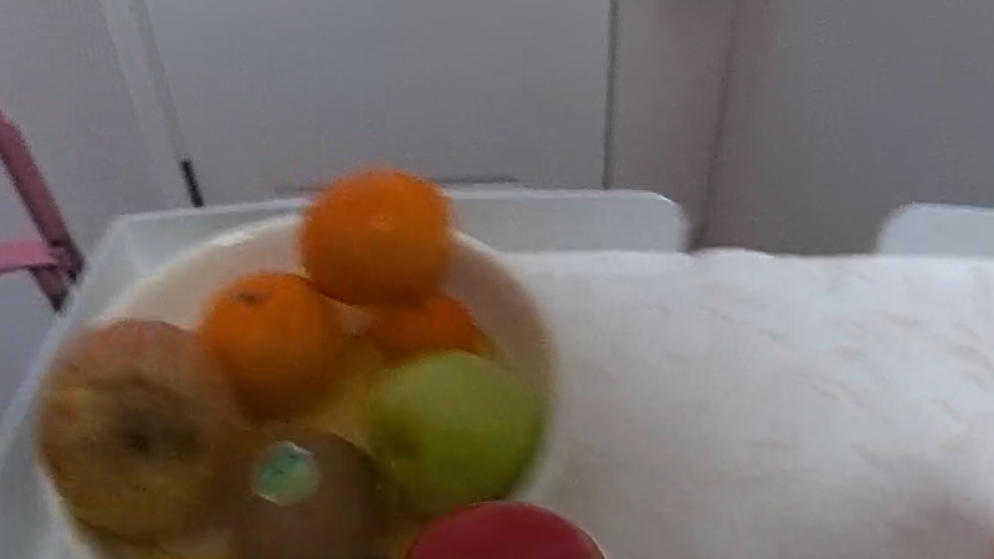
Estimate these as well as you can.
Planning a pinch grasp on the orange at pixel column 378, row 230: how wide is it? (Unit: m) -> 0.057 meters.
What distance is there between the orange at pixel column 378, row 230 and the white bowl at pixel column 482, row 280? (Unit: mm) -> 53 millimeters.
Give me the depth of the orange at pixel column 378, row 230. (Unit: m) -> 0.269 meters.
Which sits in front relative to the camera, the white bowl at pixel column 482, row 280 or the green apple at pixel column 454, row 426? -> The green apple.
